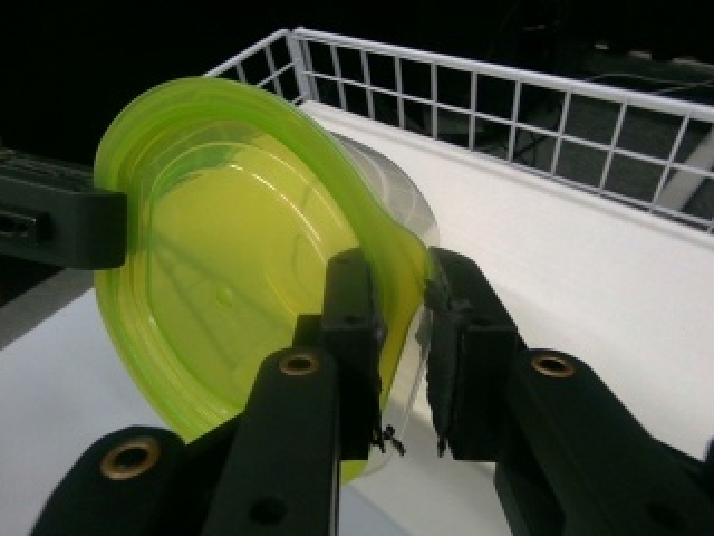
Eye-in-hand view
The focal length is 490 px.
How far from pixel <657, 293> is pixel <469, 168> (mm)? A rough figure will do. Just the number.
118
which one is more distant pixel <672, 316> or pixel <204, 275>
pixel <672, 316>
What distance is pixel <190, 166> from the camera at (mm)? A rough figure will do. Just the number.
138
Does pixel <657, 293> or pixel <181, 179> sit farther from the camera?
pixel <657, 293>
Guess how far pixel <610, 208> is from the lens. Measure in mm. A rough figure will do. Just the number.
244
If I'm looking through this camera, how far away is pixel <469, 168> (mm)? A rough figure will do. Just the number.
281
